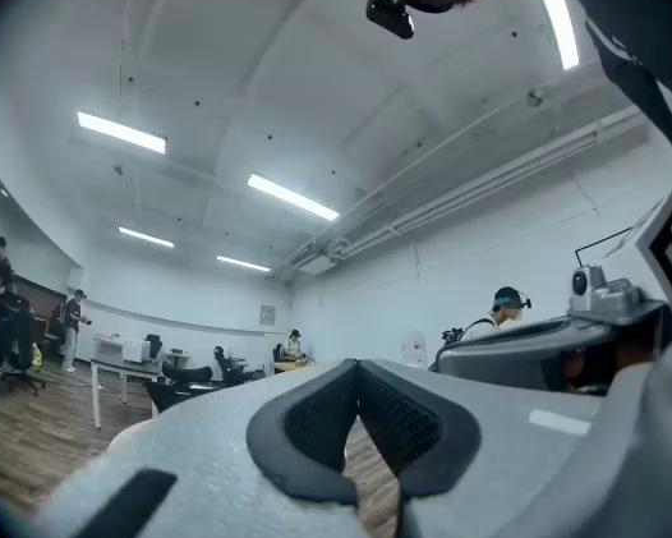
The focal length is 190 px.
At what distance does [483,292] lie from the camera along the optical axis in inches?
80.14

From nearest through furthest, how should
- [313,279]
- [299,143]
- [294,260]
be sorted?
1. [299,143]
2. [294,260]
3. [313,279]

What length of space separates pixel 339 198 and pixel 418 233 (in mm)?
1557

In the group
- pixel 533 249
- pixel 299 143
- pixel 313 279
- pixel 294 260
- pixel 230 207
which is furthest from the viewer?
pixel 313 279

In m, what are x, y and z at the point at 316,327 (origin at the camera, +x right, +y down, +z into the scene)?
(-0.497, 1.438, 4.651)

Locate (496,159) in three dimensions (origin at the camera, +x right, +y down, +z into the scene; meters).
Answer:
(2.398, -1.689, 2.110)

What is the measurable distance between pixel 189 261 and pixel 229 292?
134.2 centimetres

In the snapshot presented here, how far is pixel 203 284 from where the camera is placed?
4.695m

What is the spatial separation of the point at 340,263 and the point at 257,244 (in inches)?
82.65

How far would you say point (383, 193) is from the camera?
124.74 inches

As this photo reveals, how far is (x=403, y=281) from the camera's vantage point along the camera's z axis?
3.057 metres

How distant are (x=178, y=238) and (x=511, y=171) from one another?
20.476 ft

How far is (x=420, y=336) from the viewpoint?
2495 millimetres

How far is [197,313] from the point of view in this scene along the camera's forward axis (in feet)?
14.525

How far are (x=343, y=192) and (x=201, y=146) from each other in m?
2.387

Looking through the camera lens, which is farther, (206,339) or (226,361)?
(206,339)

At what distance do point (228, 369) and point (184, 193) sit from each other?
11.622 ft

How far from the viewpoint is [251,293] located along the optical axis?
17.863 feet

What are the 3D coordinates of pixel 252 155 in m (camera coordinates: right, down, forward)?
(-1.278, -1.677, 2.557)

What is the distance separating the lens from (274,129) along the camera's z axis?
7.335 ft

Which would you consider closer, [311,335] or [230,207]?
[230,207]

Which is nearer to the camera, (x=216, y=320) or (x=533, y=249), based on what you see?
(x=533, y=249)

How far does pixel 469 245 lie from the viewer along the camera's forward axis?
2.311 m
